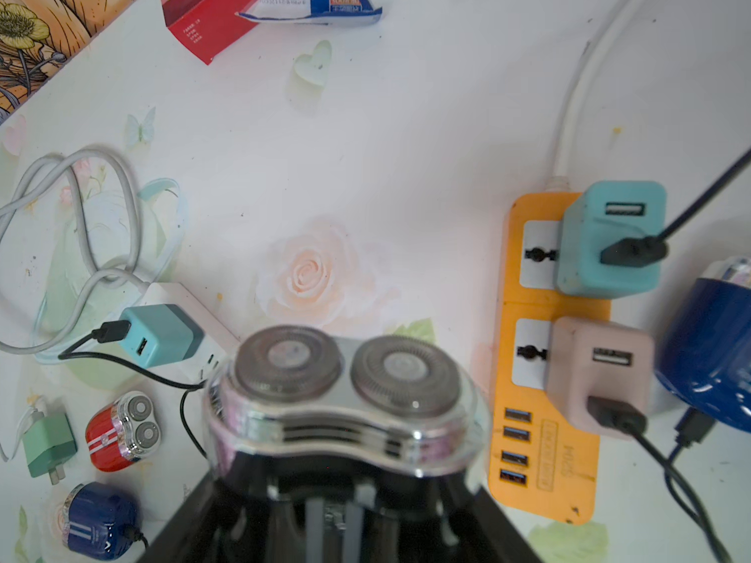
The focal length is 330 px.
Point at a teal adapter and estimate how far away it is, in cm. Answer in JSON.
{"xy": [164, 335], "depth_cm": 23.7}
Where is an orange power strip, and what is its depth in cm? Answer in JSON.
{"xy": [543, 468], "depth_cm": 17.7}
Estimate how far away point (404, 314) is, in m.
0.236
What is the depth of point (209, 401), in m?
0.062
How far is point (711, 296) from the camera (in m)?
0.159
